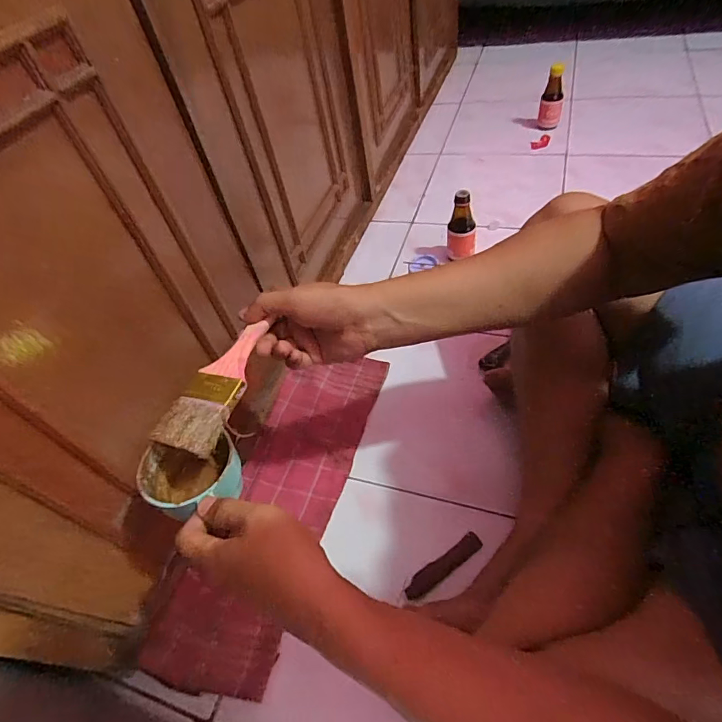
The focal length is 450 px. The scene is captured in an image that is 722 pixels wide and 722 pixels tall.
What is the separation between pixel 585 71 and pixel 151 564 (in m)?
1.755

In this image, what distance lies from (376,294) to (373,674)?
0.286 metres

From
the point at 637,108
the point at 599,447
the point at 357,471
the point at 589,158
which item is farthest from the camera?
the point at 637,108

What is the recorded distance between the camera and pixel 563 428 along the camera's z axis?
54.8cm

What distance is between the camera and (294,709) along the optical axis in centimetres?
47.6

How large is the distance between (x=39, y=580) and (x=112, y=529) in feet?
0.264

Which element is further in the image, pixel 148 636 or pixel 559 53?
pixel 559 53

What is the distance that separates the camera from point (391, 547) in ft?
1.819

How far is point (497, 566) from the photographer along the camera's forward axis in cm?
49.2

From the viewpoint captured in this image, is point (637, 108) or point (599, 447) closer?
point (599, 447)

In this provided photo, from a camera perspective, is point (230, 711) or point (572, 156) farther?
point (572, 156)

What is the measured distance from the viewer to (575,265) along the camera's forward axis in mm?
400

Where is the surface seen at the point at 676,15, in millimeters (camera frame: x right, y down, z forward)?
(1087, -1188, 1541)

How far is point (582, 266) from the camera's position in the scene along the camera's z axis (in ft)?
1.310

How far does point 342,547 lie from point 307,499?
9.0 centimetres

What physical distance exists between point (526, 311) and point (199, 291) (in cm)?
37.0

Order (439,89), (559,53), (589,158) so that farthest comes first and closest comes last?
1. (559,53)
2. (439,89)
3. (589,158)

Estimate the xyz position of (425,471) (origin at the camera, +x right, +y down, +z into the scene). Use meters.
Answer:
(0.091, 0.155, 0.628)

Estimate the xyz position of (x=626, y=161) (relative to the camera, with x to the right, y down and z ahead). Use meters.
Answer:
(0.639, -0.478, 1.076)

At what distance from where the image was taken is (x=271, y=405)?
0.708 m

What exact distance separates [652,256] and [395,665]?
36.6 centimetres

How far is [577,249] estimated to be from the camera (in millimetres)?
411

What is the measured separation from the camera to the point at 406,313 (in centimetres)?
40.7
